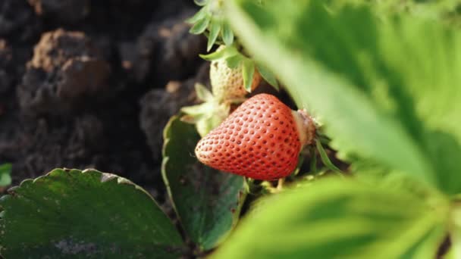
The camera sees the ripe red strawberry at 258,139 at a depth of 0.270m.
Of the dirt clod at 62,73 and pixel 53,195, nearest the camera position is pixel 53,195.
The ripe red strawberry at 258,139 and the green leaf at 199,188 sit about 0.045m from each other.
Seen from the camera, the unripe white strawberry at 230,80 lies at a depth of 0.290m.
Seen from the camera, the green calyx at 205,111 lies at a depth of 0.303m.
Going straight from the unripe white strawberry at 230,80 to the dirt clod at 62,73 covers 0.076m.
